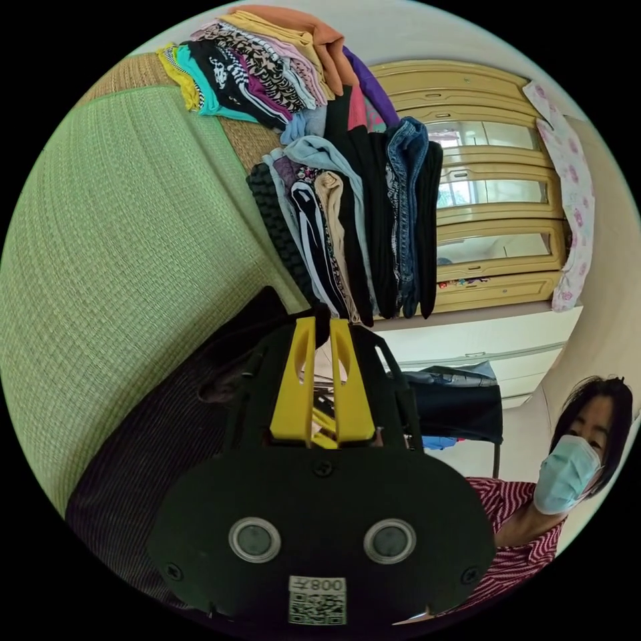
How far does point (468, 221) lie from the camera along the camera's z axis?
30.28 inches

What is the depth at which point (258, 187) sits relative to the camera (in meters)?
0.281

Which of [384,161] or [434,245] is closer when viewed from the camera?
[384,161]

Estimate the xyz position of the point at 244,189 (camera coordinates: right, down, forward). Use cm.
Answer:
(-14.8, -26.1, 28.2)

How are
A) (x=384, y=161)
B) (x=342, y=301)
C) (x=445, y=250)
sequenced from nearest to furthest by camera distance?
(x=384, y=161) < (x=342, y=301) < (x=445, y=250)

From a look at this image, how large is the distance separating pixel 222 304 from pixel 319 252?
0.193m

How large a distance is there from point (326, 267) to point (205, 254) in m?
0.216

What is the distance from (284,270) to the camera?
37.5cm

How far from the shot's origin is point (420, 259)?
291 mm

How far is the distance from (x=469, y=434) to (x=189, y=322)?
1059mm

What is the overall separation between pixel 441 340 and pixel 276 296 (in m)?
1.494

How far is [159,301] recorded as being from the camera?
0.559 feet

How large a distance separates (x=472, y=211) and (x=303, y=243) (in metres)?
1.069

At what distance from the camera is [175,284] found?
0.188 metres

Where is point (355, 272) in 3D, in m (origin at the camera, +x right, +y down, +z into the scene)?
(0.063, -0.104, 0.347)

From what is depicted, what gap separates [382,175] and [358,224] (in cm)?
8.8

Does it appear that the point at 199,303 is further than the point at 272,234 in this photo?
No

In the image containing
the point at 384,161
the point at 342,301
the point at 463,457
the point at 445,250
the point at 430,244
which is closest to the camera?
the point at 384,161

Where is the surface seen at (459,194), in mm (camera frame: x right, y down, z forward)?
(736, -709, 694)

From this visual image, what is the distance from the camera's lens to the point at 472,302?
1089mm

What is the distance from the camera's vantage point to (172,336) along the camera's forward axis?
18.3 cm

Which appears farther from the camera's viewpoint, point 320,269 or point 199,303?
point 320,269

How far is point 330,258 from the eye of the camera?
33.8 centimetres
